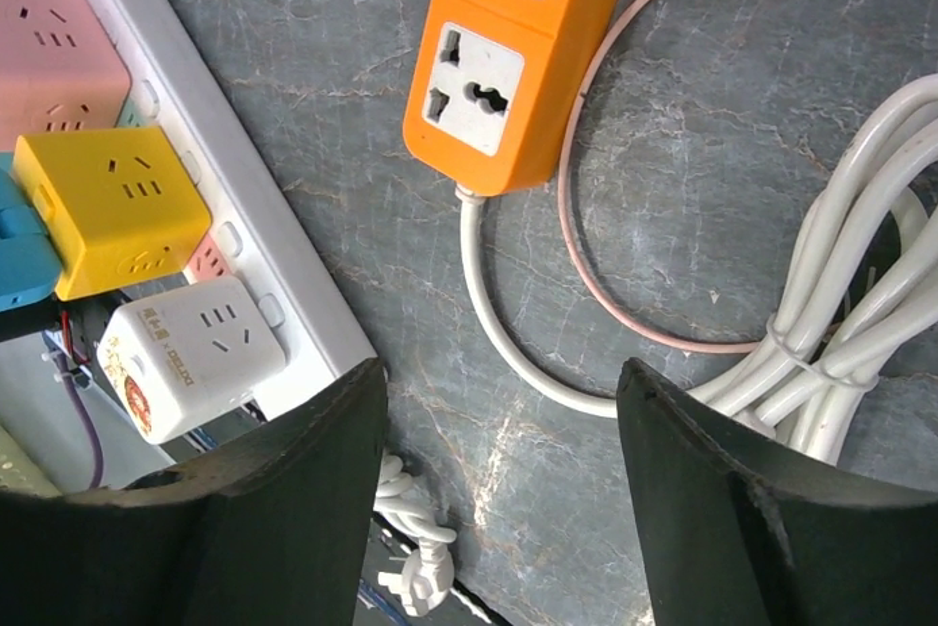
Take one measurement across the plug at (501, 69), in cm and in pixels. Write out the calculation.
Physical span ≈ 5.5 cm
Opposite edges: (422, 43), (576, 94)
Apparent span = √((576 − 422)² + (94 − 43)²) = 162 px
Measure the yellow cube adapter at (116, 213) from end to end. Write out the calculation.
Physical span ≈ 7.5 cm
Opposite edges: (95, 130), (134, 283)
Apparent span = √((134 − 95)² + (283 − 130)²) = 158 px
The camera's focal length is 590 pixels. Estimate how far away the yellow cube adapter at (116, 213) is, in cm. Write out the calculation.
Depth = focal length × physical span / apparent span = 590 × 7.5 / 158 = 28.0 cm
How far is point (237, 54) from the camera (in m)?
0.293
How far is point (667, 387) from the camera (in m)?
0.120
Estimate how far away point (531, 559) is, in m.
0.287
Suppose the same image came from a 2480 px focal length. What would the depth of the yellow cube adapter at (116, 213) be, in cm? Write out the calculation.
Depth = focal length × physical span / apparent span = 2480 × 7.5 / 158 = 117.7 cm
